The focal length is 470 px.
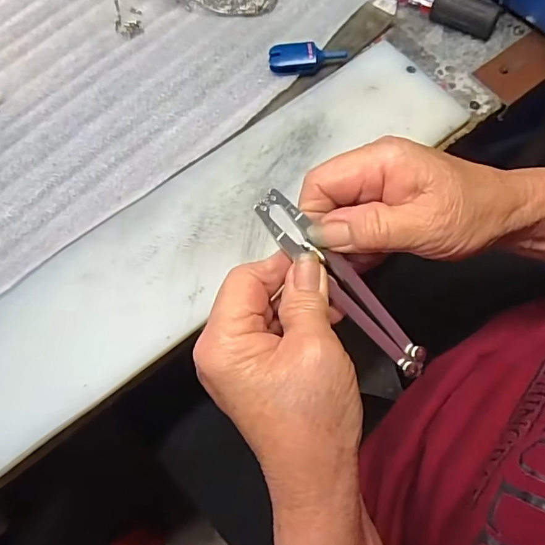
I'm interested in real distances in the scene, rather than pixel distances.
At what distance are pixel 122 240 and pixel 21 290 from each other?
0.066 m

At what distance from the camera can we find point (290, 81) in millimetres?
351

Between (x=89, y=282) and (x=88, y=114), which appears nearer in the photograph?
(x=89, y=282)

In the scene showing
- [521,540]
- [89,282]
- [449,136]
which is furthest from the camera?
[449,136]

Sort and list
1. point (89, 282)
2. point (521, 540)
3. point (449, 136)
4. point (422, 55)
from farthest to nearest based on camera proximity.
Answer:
1. point (422, 55)
2. point (449, 136)
3. point (89, 282)
4. point (521, 540)

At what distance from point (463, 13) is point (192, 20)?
21.2cm

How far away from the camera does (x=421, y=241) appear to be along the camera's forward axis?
20.3 cm

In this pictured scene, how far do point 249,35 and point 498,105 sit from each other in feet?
0.649

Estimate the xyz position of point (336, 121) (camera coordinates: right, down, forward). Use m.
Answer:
(0.045, -0.107, 0.330)

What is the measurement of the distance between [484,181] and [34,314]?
9.97 inches

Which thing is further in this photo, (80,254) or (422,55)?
(422,55)

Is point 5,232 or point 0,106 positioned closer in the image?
point 5,232

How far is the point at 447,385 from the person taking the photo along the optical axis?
0.302 meters

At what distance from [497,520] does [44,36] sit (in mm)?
427

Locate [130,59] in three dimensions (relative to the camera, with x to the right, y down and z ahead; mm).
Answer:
(-109, -164, 358)

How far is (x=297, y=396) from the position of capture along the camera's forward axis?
17.5 cm

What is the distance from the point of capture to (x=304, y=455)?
0.172 metres

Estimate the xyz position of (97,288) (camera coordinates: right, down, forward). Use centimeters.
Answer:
(-10.6, 1.0, 28.2)

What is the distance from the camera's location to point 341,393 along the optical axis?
0.179m

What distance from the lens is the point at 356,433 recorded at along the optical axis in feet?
0.584

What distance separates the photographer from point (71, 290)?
11.07 inches

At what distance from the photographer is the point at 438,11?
1.198 feet

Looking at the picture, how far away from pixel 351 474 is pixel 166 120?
0.268 metres
